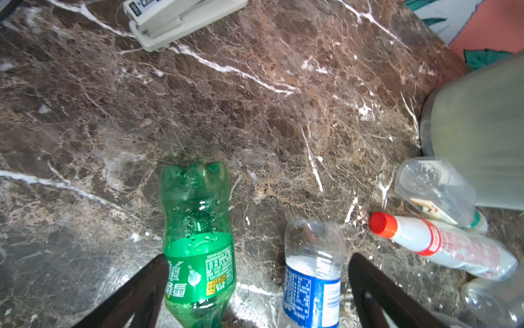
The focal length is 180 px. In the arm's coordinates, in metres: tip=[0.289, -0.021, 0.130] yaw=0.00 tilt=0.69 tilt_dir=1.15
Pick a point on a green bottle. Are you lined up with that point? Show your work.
Green bottle: at (198, 241)
Where the gripper would land if it went straight down: (229, 233)
Offset right in the image ≈ -0.026 m
Offset up in the image ≈ -0.002 m
Image right, in the arm's axes = (cos(yaw), sin(yaw)) = (cos(0.00), sin(0.00)) = (1.000, 0.000)
Image up, in the arm's axes = (-sin(yaw), cos(yaw)) = (0.000, 1.000)
Move = offset right × image right + offset up × image up = -0.026 × (1.000, 0.000) + (-0.002) × (0.000, 1.000) = (-0.026, -0.002) m
Goal = tip + move = (0.289, -0.021) + (-0.026, -0.002) = (0.263, -0.023) m
Length of the move = √((-0.026)² + (-0.002)²) = 0.026 m
Lined up (within 0.02 m)? 0.026 ≥ 0.02, so no
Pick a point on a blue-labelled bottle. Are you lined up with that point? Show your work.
Blue-labelled bottle: at (311, 278)
Where the gripper would land if it went straight down: (229, 233)
Offset right in the image ≈ 0.077 m
Offset up in the image ≈ -0.042 m
Image right, in the arm's axes = (cos(yaw), sin(yaw)) = (cos(0.00), sin(0.00)) = (1.000, 0.000)
Image up, in the arm's axes = (-sin(yaw), cos(yaw)) = (0.000, 1.000)
Move = offset right × image right + offset up × image up = 0.077 × (1.000, 0.000) + (-0.042) × (0.000, 1.000) = (0.077, -0.042) m
Goal = tip + move = (0.289, -0.021) + (0.077, -0.042) = (0.366, -0.063) m
Length of the move = √(0.077² + (-0.042)²) = 0.088 m
Lined up (within 0.02 m)? 0.088 ≥ 0.02, so no
